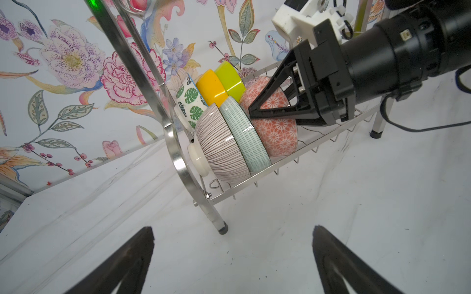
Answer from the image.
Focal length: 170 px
From where this photo was taken, how far away is the rack leg at column 378, row 132? A rough figure will do. Answer in a sentence. Answer: In camera coordinates, the rack leg at column 378, row 132 has a depth of 29 cm.
What's the real length of the striped bowl at column 218, row 143, longest dimension? A rough figure will do. Answer in a sentence. Answer: Judging from the image, the striped bowl at column 218, row 143 is about 9 cm long.
Range to the striped bowl at column 218, row 143? A rough figure will do. Answer in a sentence. Answer: Seen from the camera, the striped bowl at column 218, row 143 lies at a depth of 19 cm.
Find the distance between the rack leg at column 378, row 132 and the striped bowl at column 218, row 143. A rough figure will do. Answer in a sentence. Answer: Between the rack leg at column 378, row 132 and the striped bowl at column 218, row 143, the distance is 29 cm.
